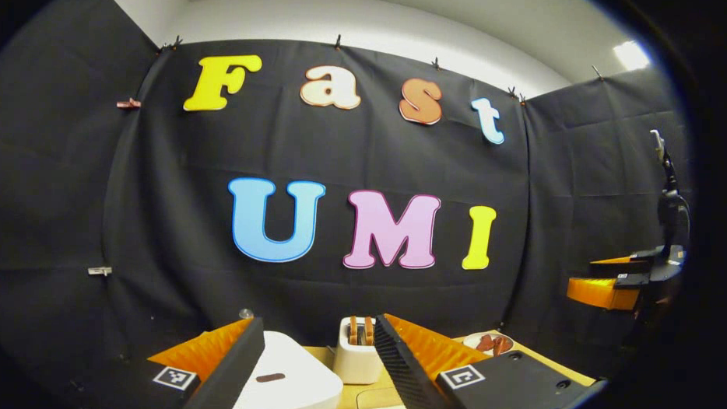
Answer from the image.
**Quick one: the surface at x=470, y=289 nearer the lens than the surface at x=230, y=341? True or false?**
false

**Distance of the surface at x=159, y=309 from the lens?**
around 62.4 cm

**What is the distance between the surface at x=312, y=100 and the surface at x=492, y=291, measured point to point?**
around 119.2 cm

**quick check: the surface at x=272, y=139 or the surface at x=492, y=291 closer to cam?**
the surface at x=272, y=139

